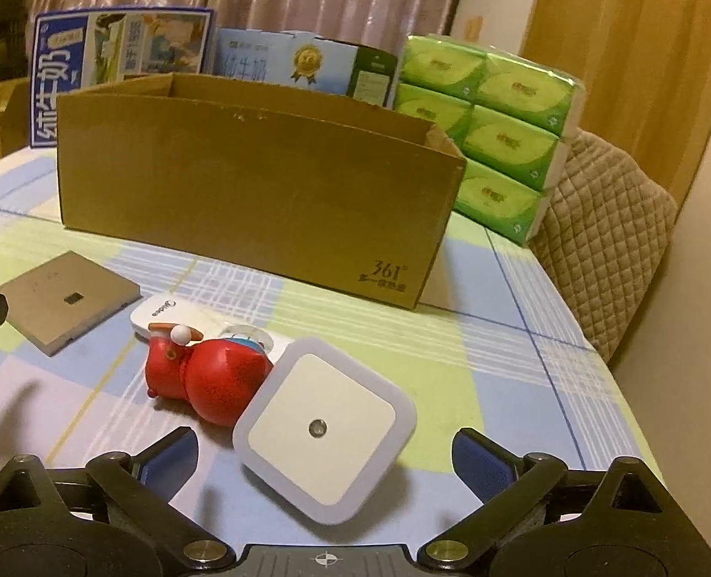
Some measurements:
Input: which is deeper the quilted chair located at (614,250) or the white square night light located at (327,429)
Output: The quilted chair
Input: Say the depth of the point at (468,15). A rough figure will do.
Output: 101 cm
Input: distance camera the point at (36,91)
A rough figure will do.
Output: 43 cm
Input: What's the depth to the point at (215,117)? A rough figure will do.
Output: 26 cm
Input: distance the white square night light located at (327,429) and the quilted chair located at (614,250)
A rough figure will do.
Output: 78 cm
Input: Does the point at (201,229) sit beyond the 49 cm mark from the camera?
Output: No
